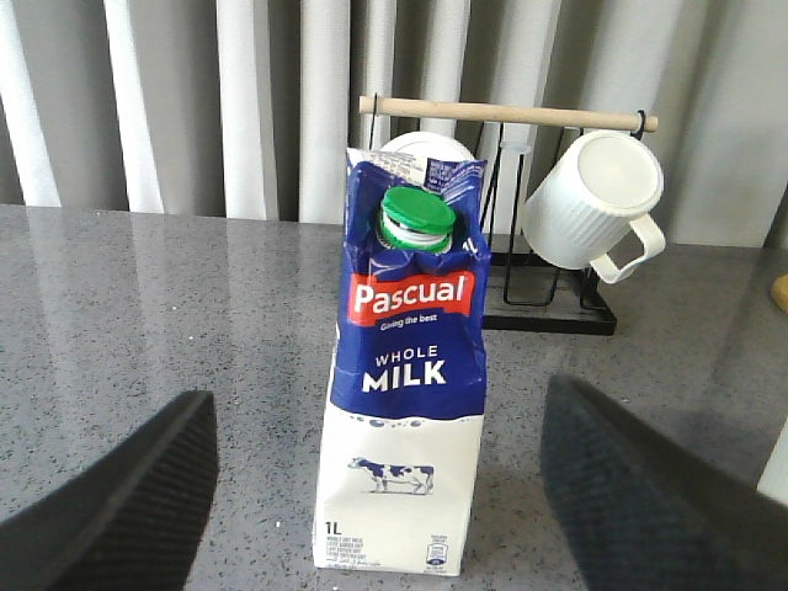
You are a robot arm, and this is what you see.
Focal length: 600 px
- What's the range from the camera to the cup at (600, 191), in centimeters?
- 44.2 cm.
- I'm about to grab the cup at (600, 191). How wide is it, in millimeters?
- 99 mm.
